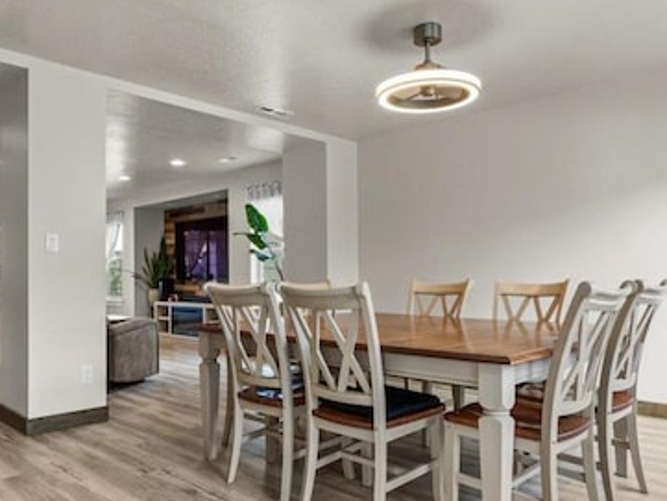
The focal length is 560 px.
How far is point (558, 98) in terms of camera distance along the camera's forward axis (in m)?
4.36

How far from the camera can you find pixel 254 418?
3373 millimetres

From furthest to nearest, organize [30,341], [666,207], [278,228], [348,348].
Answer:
[278,228] → [666,207] → [30,341] → [348,348]

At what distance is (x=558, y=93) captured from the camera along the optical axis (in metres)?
4.34

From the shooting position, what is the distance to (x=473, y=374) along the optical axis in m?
1.86

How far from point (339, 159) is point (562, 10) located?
293 cm

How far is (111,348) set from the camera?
462 centimetres

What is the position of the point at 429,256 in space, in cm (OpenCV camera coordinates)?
(87, 6, 516)

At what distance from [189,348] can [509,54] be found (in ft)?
17.7

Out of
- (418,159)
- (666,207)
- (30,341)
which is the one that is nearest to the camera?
(30,341)

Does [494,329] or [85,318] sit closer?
[494,329]

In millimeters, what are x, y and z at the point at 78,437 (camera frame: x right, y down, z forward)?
(-1530, 1119, 3247)

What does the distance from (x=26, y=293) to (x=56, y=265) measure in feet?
0.79

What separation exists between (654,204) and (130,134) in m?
4.38

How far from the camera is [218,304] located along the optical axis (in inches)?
98.0

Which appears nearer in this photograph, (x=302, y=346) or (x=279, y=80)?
(x=302, y=346)

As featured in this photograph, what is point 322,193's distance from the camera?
5.57 metres

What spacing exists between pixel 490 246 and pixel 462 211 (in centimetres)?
41

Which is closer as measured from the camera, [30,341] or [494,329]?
[494,329]

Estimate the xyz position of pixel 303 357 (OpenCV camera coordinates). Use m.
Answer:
(-0.12, 0.42, 2.17)

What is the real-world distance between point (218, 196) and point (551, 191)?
5.19m

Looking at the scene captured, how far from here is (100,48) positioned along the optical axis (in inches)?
131

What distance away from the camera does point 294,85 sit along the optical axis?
4.10 meters
